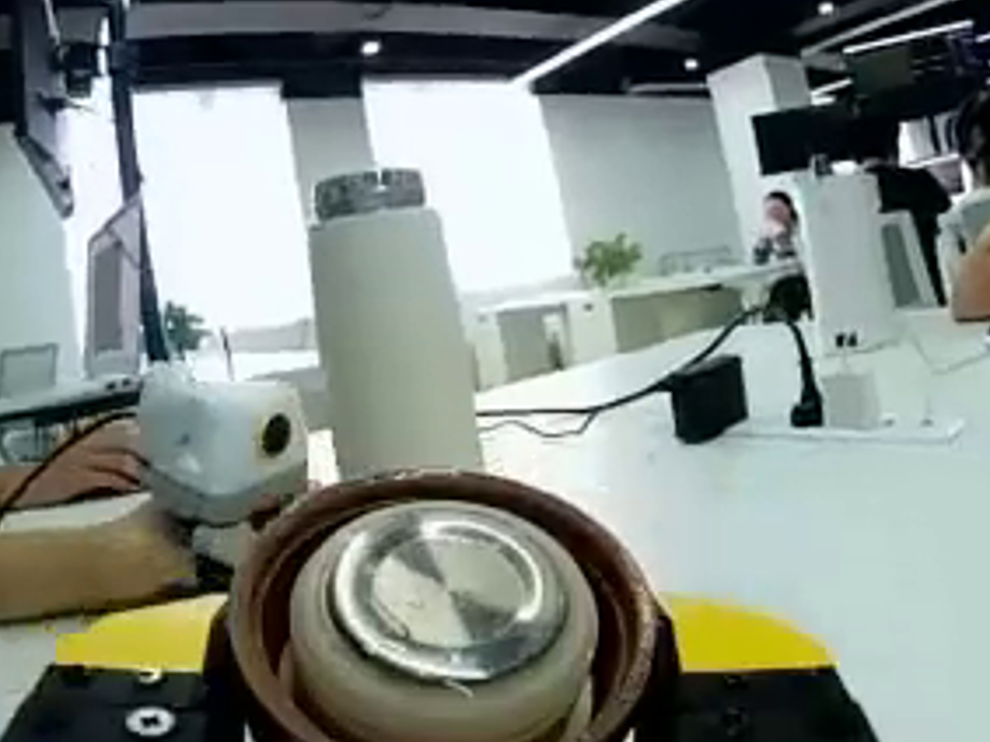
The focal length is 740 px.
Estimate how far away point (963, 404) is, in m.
0.46
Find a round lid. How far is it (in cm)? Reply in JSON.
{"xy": [446, 649], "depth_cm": 8.5}
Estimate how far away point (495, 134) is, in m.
5.66
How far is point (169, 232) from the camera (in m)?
4.53
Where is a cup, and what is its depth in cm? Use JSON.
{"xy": [393, 334], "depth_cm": 30.5}
